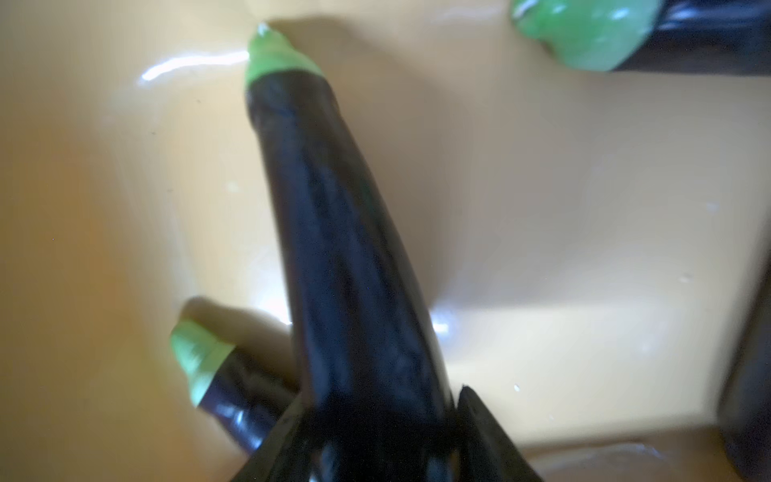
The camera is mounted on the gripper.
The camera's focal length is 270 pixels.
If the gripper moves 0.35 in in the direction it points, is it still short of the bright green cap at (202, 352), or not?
Yep.
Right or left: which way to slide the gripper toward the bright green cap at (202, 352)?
Hmm, left.
